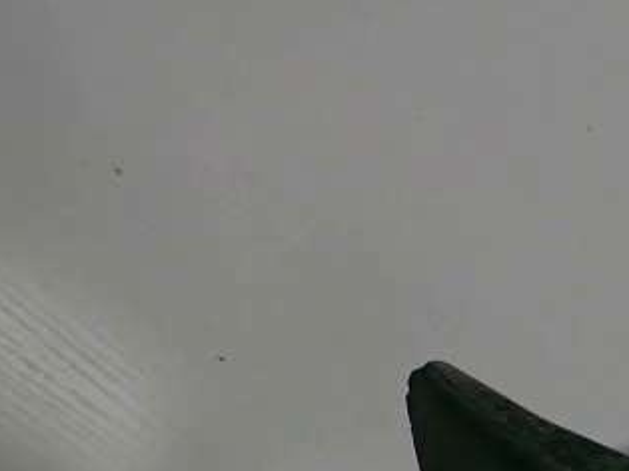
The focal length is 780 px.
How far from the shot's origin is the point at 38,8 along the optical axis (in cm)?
31.2

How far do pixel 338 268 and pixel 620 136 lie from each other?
0.161 m

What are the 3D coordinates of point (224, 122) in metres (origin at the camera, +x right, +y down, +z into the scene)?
(-0.038, -0.046, 0.324)

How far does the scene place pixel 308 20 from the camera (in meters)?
0.352

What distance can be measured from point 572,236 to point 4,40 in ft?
0.841

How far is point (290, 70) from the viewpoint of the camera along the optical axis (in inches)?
13.45

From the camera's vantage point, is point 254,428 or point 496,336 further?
point 496,336

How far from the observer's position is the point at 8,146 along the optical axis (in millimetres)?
291

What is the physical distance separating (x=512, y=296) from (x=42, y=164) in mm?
202

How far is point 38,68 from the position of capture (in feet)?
0.999

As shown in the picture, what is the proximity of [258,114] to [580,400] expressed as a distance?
18.2 centimetres

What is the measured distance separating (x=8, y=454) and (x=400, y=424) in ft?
0.491

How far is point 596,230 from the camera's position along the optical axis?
0.369 m

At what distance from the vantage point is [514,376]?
1.094ft

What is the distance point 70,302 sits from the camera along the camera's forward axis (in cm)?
28.1

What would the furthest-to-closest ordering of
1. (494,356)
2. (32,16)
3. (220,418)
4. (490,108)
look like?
(490,108) > (494,356) > (32,16) > (220,418)

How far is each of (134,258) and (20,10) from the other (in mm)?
112

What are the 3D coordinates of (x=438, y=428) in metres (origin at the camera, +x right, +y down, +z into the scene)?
(0.021, 0.034, 0.137)

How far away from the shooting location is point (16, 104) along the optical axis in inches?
11.69

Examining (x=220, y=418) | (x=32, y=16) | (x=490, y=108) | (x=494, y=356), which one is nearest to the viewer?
(x=220, y=418)

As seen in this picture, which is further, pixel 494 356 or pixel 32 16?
pixel 494 356

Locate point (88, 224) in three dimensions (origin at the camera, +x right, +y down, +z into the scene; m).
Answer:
(-0.086, -0.004, 0.293)

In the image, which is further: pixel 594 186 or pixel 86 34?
pixel 594 186
